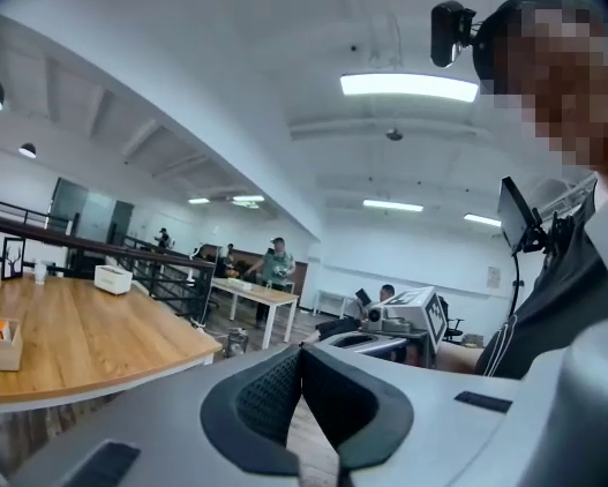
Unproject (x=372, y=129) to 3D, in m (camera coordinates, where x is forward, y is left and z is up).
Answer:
(2.493, -1.097, 1.840)

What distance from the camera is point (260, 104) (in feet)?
7.254

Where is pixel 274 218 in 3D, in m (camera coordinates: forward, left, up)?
(5.607, 0.967, 0.815)

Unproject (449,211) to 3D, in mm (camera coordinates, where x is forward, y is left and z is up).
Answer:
(4142, -4081, 959)

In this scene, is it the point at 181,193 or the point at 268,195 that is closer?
the point at 268,195

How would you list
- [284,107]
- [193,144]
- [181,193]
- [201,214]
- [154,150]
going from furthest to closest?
[201,214] → [181,193] → [154,150] → [284,107] → [193,144]

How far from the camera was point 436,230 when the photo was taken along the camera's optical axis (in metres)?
4.286

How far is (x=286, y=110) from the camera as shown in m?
2.586

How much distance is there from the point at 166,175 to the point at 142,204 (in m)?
1.208

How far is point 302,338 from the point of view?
3.009 metres

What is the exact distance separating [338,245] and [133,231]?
6.387m

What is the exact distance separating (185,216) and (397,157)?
6.707 meters

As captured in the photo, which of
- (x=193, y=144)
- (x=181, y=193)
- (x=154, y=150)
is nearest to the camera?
(x=193, y=144)

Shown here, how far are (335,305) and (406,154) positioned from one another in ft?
13.824

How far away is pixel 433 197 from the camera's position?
12.383 feet

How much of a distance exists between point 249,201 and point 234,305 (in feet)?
10.922

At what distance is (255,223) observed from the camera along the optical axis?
18.675 ft

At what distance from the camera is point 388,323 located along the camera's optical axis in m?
0.208

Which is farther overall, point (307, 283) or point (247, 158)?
point (307, 283)

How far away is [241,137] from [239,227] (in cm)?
407.0

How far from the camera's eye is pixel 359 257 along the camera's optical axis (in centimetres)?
486.0

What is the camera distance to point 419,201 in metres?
3.997

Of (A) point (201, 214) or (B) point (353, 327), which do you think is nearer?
(B) point (353, 327)
